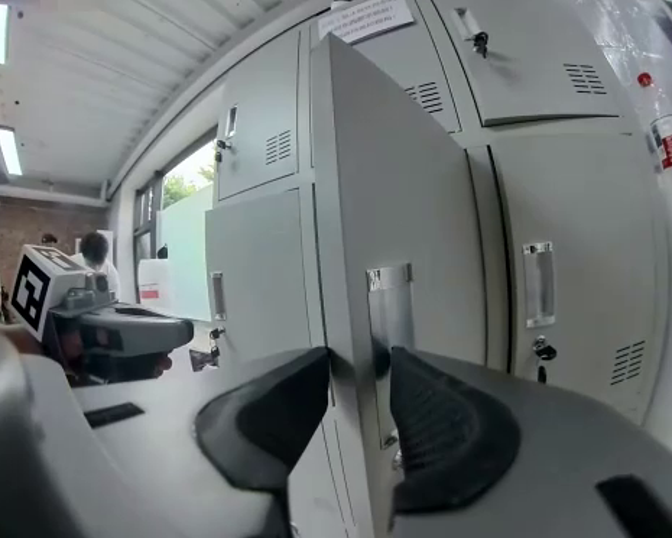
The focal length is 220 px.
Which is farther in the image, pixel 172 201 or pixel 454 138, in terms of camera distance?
pixel 172 201

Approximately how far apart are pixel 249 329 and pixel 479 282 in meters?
0.433

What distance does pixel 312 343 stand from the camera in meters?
0.396

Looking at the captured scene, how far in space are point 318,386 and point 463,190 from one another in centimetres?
21.4

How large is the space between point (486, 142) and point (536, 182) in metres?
0.091

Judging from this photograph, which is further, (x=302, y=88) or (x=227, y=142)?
(x=227, y=142)

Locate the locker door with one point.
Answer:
[395, 162]

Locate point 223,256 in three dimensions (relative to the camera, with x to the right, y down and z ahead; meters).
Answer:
(-0.252, -0.023, 0.463)

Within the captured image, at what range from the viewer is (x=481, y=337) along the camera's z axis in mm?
251

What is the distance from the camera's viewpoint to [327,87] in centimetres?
9.5

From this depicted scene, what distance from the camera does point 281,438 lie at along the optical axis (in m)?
0.075

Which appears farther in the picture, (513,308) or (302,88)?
(302,88)

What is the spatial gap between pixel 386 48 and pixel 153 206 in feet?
11.193

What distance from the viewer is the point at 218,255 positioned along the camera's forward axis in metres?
0.468

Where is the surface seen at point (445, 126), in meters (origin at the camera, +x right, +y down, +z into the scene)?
(0.162, -0.209, 0.257)

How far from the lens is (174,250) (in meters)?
2.255

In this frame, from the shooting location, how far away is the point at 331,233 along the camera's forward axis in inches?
4.07

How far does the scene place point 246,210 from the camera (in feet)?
1.430
